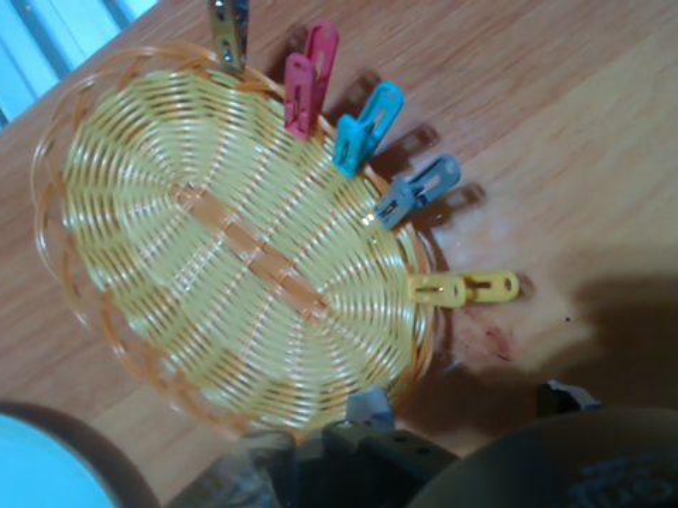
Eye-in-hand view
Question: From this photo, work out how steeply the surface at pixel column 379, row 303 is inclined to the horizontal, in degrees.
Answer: 19

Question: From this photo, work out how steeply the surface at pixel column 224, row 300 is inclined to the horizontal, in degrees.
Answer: 7

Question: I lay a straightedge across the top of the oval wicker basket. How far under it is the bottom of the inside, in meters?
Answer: 0.03

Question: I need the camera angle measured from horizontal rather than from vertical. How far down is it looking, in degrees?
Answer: 79

